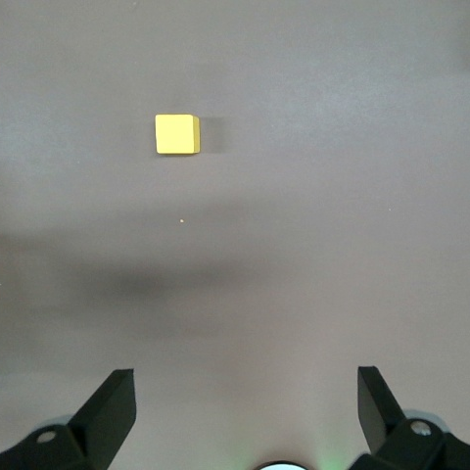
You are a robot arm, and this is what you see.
(1) Distance the end effector must still advance to draw level with the block near x=176, y=129?
A: 34 cm
B: 22 cm
Solution: A
(2) what correction lines the end effector up with the block near x=176, y=129? horizontal and vertical
A: 11 cm to the left and 16 cm down
B: 11 cm to the right and 16 cm up
C: 11 cm to the left and 16 cm up
D: 11 cm to the right and 16 cm down
Solution: C
